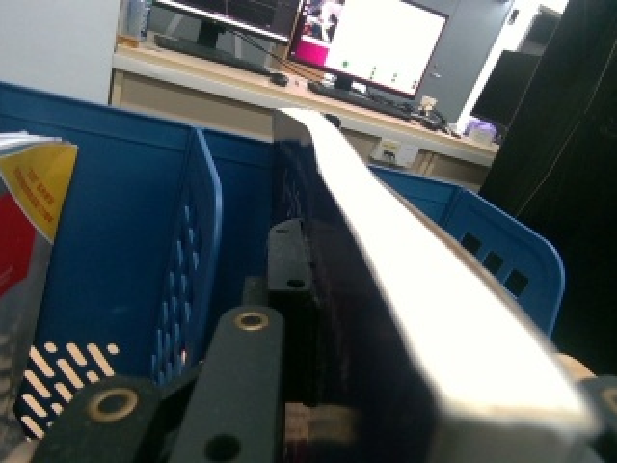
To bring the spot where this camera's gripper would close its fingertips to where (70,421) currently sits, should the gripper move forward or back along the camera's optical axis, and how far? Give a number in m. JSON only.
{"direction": "back", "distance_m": 0.058}

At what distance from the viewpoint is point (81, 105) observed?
168 mm

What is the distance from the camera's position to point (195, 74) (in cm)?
126.8

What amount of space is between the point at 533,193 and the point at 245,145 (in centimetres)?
153.3

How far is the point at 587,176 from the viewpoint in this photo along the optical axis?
1.464 meters

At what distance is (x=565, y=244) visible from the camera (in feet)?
5.127

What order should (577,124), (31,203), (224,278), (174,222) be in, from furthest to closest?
(577,124) > (224,278) > (174,222) > (31,203)

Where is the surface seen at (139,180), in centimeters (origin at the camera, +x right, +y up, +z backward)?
(-7.9, 2.4, -19.1)

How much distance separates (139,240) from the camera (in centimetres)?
20.5

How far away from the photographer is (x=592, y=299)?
1.476 metres

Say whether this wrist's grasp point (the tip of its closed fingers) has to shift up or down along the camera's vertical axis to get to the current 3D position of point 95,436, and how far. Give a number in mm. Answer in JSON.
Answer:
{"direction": "down", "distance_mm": 20}

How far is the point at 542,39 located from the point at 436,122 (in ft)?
6.964

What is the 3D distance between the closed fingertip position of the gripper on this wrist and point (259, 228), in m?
0.113

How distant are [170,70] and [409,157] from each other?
92.7 centimetres

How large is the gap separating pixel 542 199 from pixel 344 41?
3.208ft

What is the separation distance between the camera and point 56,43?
109.8 cm

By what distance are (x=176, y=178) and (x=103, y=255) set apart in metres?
0.054

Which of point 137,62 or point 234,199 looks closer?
point 234,199

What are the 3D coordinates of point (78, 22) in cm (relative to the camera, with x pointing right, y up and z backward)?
(-63.0, 57.2, -109.1)

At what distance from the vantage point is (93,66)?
1153 millimetres

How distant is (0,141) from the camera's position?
141 mm

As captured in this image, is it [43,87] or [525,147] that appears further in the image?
[525,147]

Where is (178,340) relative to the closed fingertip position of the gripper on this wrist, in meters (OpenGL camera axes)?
(-0.052, -0.035, -0.047)

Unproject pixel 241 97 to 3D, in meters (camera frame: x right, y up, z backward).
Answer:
(-0.218, 0.436, -1.347)

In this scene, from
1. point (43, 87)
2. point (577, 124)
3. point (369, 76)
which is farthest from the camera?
point (369, 76)

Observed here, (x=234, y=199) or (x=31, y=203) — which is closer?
(x=31, y=203)

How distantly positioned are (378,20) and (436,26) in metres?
0.268
